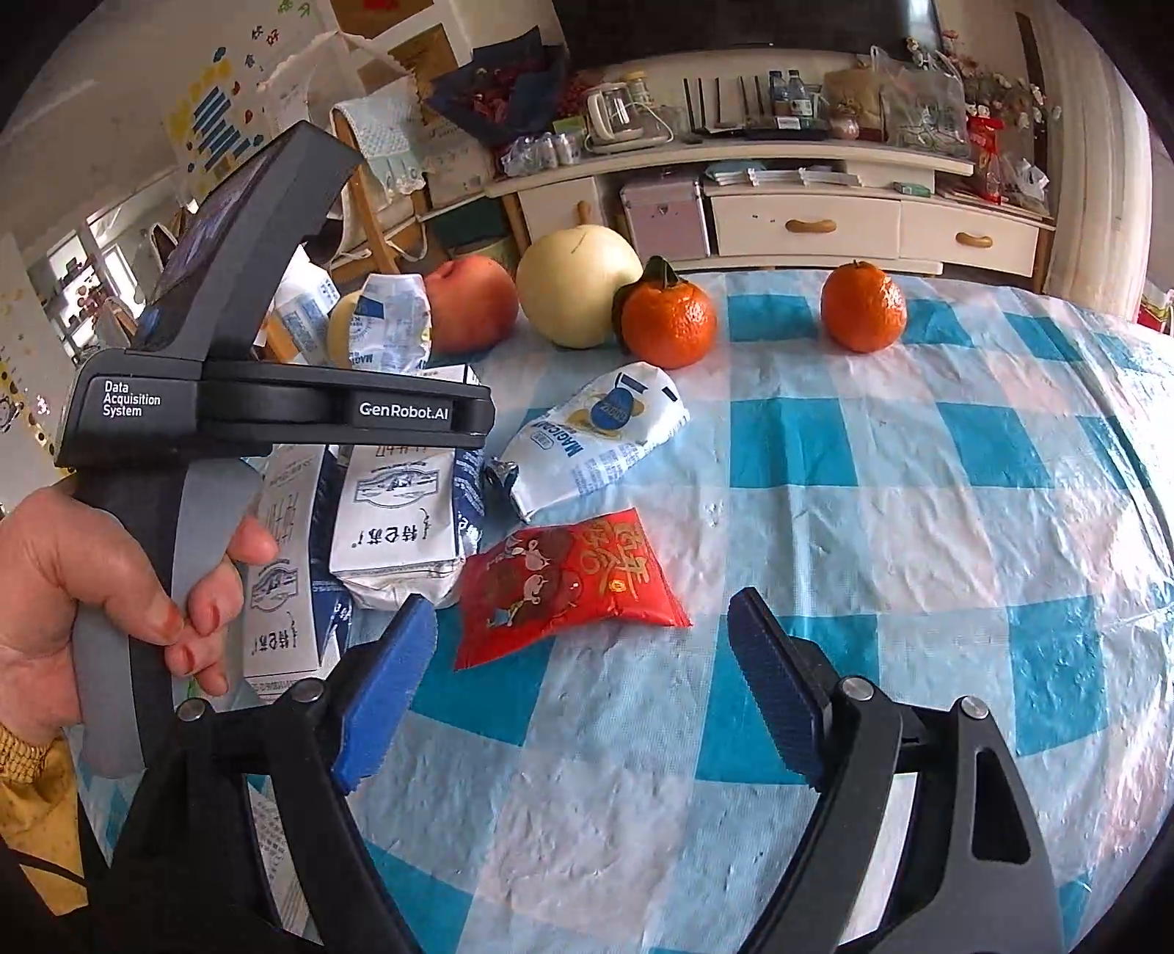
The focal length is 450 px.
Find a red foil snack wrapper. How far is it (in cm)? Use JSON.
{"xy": [544, 581], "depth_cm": 14.4}
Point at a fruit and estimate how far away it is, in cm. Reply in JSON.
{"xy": [862, 306], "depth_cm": 18.9}
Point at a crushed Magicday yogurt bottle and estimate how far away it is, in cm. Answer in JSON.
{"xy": [585, 442], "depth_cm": 18.9}
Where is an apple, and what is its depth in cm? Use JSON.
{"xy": [470, 293], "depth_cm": 28.3}
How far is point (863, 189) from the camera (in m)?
0.843
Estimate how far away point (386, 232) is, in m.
1.193
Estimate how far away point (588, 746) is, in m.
0.123
